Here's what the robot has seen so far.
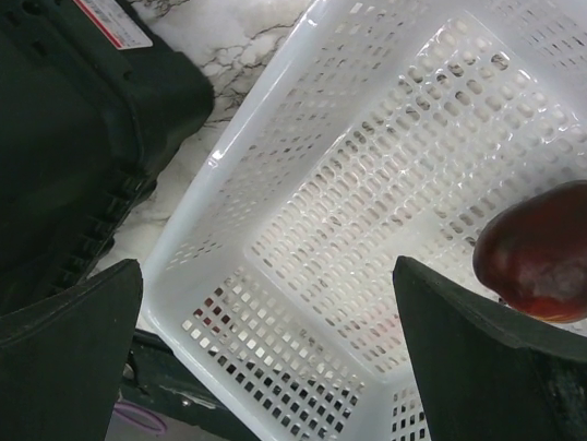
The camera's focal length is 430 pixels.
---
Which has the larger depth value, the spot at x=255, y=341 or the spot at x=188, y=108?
spot at x=255, y=341
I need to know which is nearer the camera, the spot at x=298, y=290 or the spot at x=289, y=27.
spot at x=289, y=27
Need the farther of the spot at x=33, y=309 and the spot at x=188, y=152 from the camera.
spot at x=188, y=152
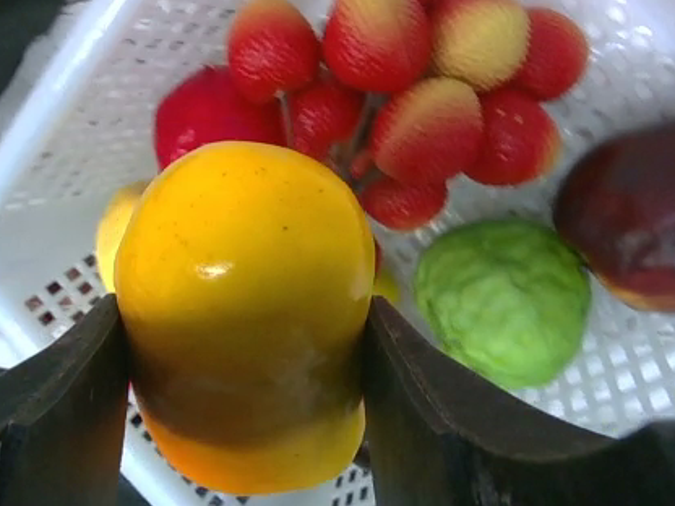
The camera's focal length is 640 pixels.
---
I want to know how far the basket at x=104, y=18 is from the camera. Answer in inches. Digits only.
8.8
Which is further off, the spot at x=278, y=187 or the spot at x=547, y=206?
spot at x=547, y=206
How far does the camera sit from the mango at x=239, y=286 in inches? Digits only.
4.7
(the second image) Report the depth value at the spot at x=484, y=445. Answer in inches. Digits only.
2.6
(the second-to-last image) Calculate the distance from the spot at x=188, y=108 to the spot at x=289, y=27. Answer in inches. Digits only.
3.7
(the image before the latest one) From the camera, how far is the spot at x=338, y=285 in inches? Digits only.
15.0
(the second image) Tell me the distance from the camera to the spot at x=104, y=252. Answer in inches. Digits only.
12.4
